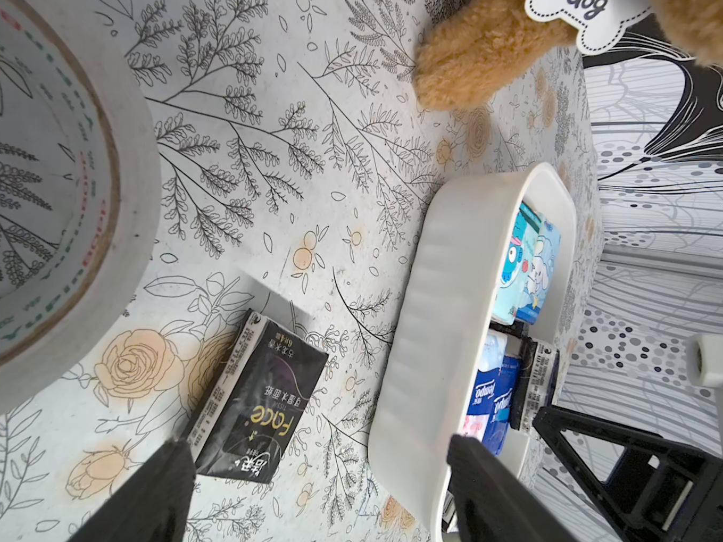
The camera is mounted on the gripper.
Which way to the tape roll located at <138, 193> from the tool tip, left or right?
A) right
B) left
B
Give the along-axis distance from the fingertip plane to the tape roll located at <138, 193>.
24 mm
